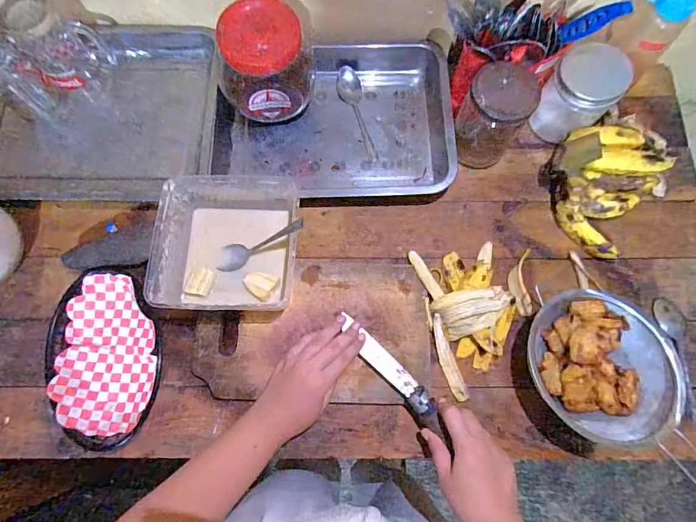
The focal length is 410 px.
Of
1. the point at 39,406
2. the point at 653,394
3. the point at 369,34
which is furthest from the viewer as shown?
the point at 369,34

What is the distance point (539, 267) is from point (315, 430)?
1.210 feet

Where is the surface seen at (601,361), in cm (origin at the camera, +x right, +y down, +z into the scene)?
(29.6, 11.8, 48.6)

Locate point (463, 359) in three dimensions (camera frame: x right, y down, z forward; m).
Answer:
(0.149, 0.127, 0.533)

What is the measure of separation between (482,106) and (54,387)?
610mm

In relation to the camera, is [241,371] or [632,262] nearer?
[241,371]

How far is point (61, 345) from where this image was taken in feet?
1.673

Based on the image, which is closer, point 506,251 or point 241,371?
point 241,371

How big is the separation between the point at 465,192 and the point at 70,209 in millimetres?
562

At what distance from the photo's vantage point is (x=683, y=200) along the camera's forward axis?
0.593 m

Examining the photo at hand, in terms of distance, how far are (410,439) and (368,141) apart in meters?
0.416

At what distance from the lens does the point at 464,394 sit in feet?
1.697

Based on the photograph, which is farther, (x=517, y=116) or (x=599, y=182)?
(x=599, y=182)

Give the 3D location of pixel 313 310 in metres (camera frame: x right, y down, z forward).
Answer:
(-0.046, 0.065, 0.536)

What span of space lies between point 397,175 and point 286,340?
280 millimetres

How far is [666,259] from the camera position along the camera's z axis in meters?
0.567

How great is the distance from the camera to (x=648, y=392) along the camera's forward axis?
0.478 m

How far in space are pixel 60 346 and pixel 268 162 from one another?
362 millimetres

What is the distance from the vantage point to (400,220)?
583 mm

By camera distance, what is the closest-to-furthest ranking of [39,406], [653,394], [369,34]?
[653,394]
[39,406]
[369,34]

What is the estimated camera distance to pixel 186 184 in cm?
52.5

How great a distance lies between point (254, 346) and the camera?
523 mm

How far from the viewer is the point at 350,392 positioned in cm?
50.7
